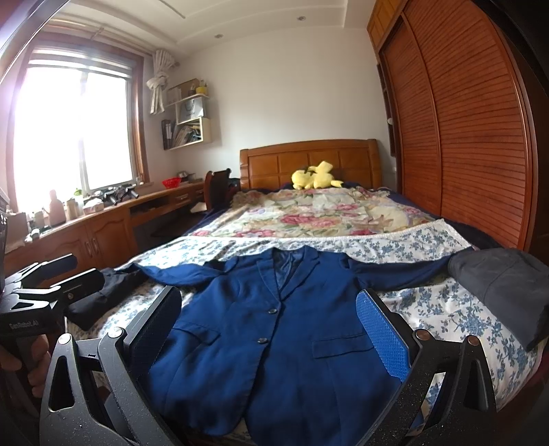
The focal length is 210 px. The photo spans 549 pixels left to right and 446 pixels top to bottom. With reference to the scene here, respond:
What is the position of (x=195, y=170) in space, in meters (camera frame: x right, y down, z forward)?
(-0.903, -0.696, 2.409)

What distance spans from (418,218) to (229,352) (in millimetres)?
939

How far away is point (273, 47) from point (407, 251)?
2.471 metres

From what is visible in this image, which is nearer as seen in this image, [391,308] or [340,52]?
[391,308]

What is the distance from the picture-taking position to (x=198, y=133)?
2.069m

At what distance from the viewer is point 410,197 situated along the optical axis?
4.552 ft

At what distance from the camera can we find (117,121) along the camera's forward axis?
1.532 m

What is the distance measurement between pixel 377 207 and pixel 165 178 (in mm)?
2164

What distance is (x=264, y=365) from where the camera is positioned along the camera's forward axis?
0.297 m

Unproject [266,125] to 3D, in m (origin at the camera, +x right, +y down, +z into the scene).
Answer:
(-0.027, -1.097, 2.080)

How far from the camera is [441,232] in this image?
0.629m

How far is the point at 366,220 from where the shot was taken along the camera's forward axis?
3.405 feet

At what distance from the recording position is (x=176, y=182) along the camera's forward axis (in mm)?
2018

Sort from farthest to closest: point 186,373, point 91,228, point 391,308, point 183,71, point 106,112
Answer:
point 183,71, point 106,112, point 91,228, point 391,308, point 186,373

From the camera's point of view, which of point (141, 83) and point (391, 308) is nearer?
point (391, 308)

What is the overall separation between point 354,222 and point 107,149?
2141mm

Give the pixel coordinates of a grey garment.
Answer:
[504,278]

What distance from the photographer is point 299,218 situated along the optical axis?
1.298 m
